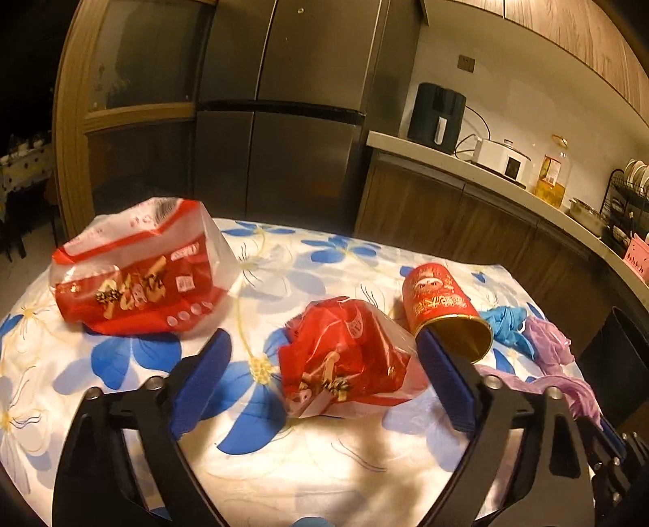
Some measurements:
Q1. Check whether the distance from the camera to the spot at pixel column 411, row 81 is below 30 inches.
A1. No

Q2. What depth would a depth sensor at the camera report for the spot at pixel column 356, row 444? Round it.
A2. 5 inches

Q3. which is nearer, the spot at pixel column 149, row 84 or the spot at pixel column 319, row 480
A3. The spot at pixel column 319, row 480

Q4. What's the as-the-crow-flies distance from the spot at pixel column 248, row 270 to the spot at pixel column 400, row 65? Round it.
A4. 41 inches

